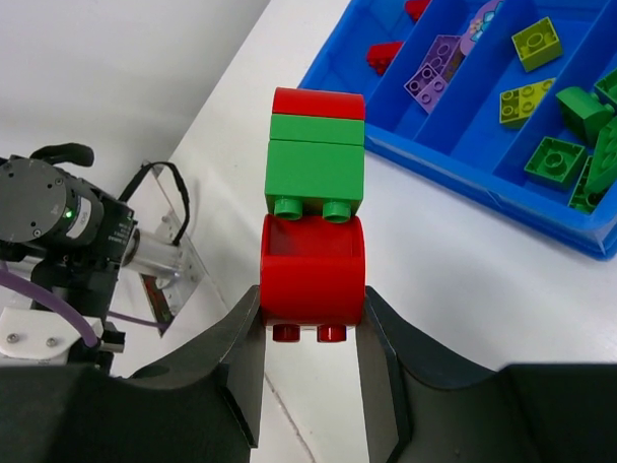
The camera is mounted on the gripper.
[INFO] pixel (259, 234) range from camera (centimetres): 55.4
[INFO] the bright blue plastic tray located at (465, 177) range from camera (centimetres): 28.3
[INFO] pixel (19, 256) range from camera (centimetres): 29.4
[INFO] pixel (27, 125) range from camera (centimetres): 77.8
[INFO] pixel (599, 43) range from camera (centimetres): 29.4
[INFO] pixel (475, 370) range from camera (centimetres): 7.2
